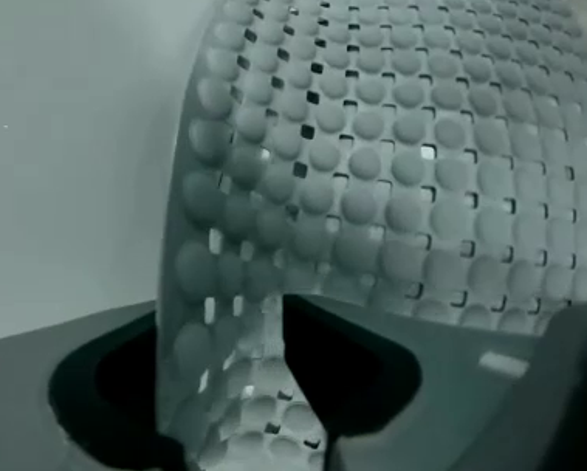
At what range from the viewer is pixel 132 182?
0.097 m

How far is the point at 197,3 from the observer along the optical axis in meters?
0.096

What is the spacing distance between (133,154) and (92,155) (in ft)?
0.070

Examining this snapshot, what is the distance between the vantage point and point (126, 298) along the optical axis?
4.25 inches

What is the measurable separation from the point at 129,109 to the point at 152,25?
5.5cm

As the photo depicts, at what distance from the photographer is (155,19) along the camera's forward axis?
80 mm

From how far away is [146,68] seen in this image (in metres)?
0.086

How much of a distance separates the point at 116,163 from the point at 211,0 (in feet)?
0.444

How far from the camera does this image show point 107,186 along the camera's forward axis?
0.289 ft

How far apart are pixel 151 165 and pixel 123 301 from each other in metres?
0.078

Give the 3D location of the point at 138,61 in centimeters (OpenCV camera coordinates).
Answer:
(-7.8, -9.0, 8.2)

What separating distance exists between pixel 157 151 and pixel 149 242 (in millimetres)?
51

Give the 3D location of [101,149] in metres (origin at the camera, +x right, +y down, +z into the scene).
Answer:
(-0.090, -0.038, 0.081)

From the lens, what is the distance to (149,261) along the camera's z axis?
116 millimetres

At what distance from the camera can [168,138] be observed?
108mm

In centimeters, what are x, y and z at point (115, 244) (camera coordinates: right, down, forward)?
(-8.8, 0.8, 9.7)

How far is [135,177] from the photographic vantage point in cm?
9.8
